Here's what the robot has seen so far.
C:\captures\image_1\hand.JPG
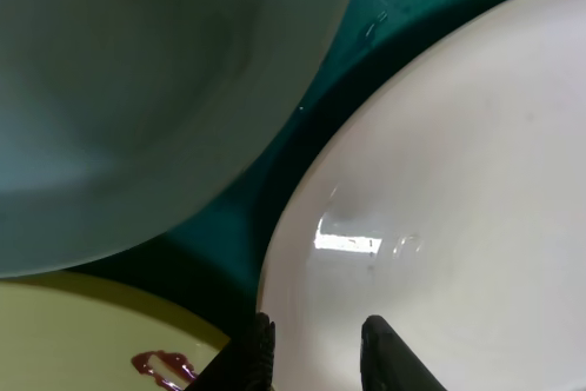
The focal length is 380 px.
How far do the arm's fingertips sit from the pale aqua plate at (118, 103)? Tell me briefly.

Distance is 0.076 meters.

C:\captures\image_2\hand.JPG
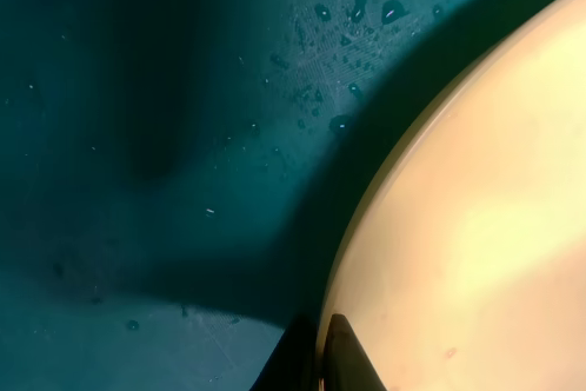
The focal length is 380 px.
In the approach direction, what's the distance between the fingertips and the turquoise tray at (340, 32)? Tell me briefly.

About 0.013 meters along the axis.

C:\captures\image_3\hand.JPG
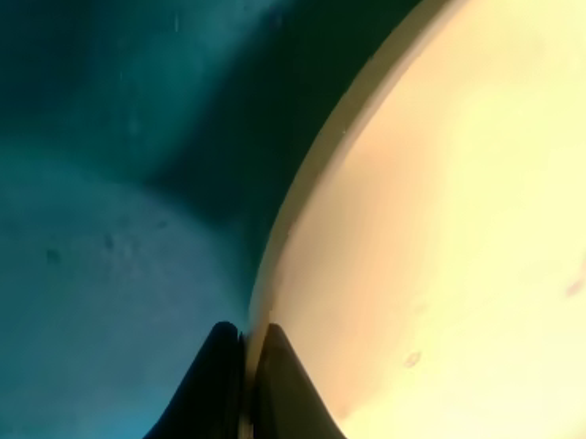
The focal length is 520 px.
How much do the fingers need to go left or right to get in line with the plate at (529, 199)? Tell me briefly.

0.054 meters right.

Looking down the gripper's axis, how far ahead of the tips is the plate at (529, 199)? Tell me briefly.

About 0.013 meters, forward only.

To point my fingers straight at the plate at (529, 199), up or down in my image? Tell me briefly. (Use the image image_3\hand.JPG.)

It's up.

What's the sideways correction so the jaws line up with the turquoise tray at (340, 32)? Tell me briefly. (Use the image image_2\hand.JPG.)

For the turquoise tray at (340, 32): 0.005 meters right.

